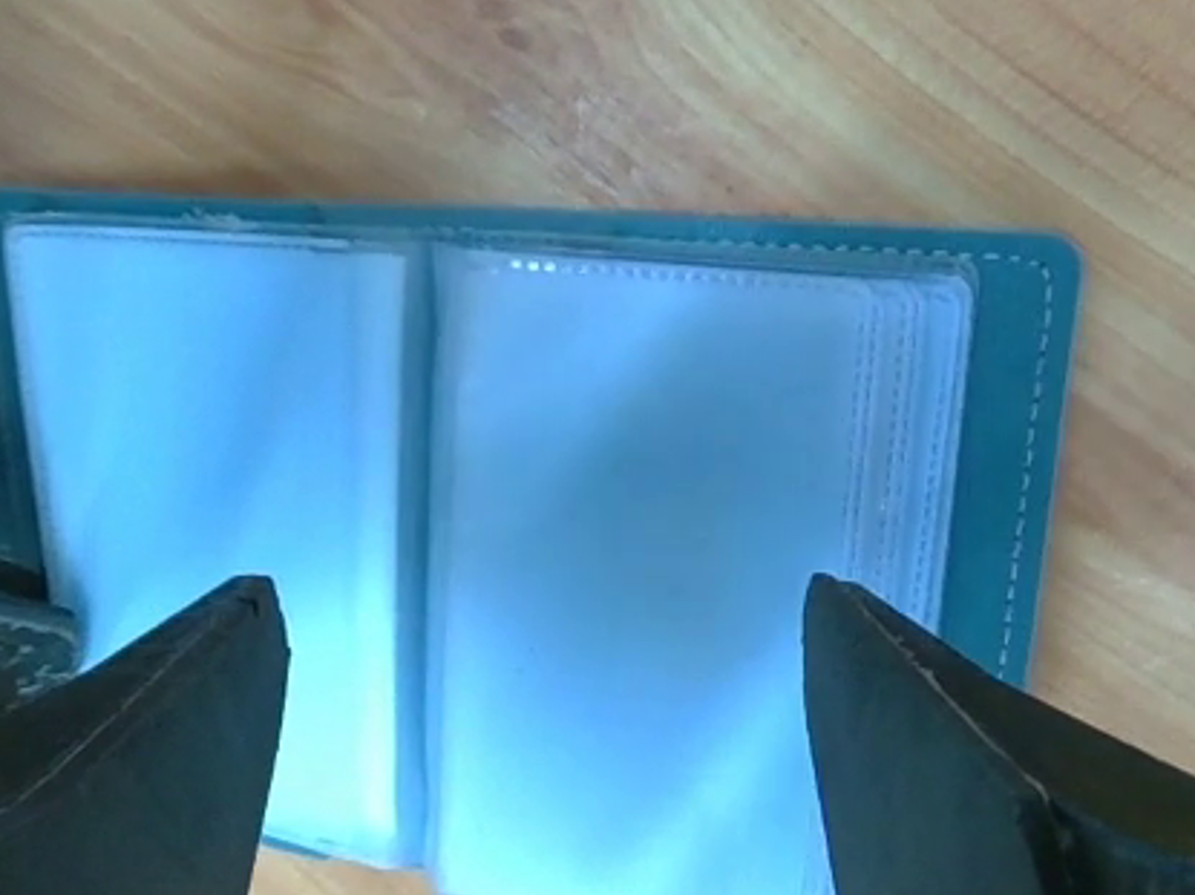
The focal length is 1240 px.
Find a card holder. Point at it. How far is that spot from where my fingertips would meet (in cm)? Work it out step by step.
Where the fingertips would meet: pixel (491, 617), depth ≈ 14.9 cm
Card holder: pixel (539, 430), depth ≈ 16.7 cm
Ahead = object depth − fingertip depth = 16.7 − 14.9 = 1.8 cm
Right of the fingertips ≈ 0.6 cm
Down from the fingertips ≈ -2.3 cm
Straight-line distance = √(ahead² + right² + down²) = √(1.8² + 0.6² + (-2.3)²) = 3.0 cm
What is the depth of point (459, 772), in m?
0.183
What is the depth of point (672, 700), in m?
0.173
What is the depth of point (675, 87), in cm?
16.2
